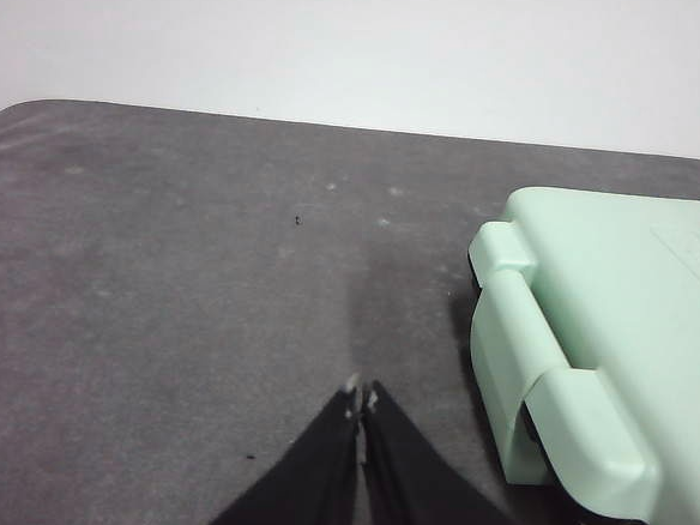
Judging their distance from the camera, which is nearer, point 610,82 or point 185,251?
point 185,251

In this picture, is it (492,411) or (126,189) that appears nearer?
(492,411)

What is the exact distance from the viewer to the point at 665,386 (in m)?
0.189

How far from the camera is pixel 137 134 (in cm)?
59.3

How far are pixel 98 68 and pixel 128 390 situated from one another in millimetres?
507

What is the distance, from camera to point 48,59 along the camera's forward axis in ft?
2.115

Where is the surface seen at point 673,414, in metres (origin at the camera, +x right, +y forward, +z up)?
(0.107, 0.178, -0.050)

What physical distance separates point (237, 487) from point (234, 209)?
0.892 ft

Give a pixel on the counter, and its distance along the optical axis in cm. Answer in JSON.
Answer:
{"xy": [148, 294], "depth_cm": 35.0}

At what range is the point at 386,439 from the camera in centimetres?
9.1

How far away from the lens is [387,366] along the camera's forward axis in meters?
0.316

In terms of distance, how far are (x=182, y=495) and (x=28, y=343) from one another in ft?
0.447

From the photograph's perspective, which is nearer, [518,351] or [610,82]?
[518,351]

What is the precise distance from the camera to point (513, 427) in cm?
23.3

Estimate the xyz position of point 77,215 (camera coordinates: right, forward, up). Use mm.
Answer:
(-211, 429, 37)

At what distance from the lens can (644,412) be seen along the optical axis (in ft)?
0.597

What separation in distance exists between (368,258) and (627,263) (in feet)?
0.643

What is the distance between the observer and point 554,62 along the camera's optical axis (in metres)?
0.664
